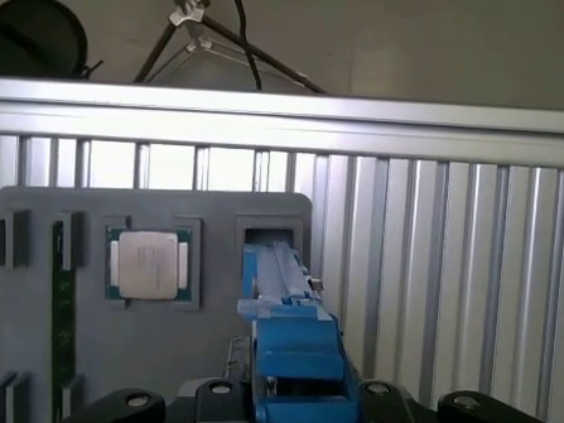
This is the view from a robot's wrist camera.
Identify the one closer to the camera: point (461, 63) or point (510, 318).
Going with point (510, 318).

Identify the one closer to the camera: point (4, 265) or point (208, 82).
Going with point (4, 265).

What's the depth of point (136, 226) in this frame? Report lengths in inches. Round it.
12 in.

